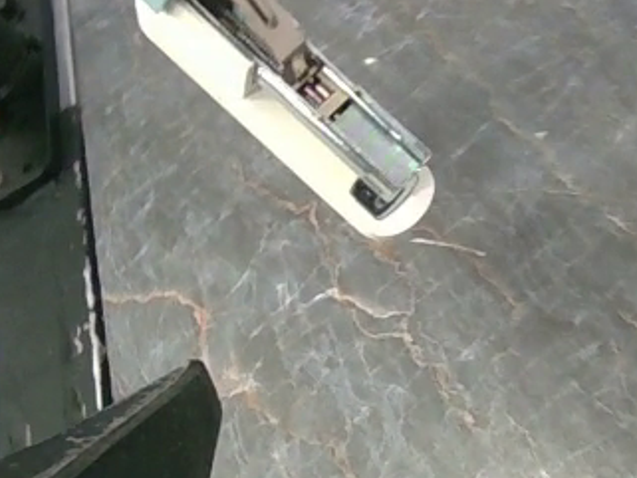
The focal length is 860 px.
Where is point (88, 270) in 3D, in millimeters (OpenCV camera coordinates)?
(-107, 16, 431)

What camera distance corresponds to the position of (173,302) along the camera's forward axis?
1.288 ft

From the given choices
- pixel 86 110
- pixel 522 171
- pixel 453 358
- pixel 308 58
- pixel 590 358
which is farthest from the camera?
pixel 86 110

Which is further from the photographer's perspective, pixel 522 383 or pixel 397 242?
pixel 397 242

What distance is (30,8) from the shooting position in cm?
57.7

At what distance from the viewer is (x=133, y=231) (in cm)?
43.0

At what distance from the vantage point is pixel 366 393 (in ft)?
1.039

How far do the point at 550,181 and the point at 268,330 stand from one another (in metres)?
0.128

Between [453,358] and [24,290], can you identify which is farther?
[24,290]

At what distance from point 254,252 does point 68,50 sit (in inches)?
9.21

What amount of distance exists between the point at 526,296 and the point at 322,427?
0.090 meters

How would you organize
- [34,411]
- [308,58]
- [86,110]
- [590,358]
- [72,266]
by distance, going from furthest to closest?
[86,110]
[72,266]
[34,411]
[590,358]
[308,58]

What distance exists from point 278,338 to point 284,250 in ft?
0.137

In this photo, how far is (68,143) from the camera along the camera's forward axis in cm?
49.2

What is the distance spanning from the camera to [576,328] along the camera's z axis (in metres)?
0.286

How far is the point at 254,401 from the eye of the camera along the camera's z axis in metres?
0.341

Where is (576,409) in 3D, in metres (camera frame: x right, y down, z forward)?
(0.085, 0.056, 0.271)

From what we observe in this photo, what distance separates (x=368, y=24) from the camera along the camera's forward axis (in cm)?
42.4

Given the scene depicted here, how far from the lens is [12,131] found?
0.509 meters

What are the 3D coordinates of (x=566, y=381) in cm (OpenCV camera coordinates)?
(8.4, 4.8, 27.8)

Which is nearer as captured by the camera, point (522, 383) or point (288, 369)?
point (522, 383)

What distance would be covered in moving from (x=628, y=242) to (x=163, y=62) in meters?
0.293
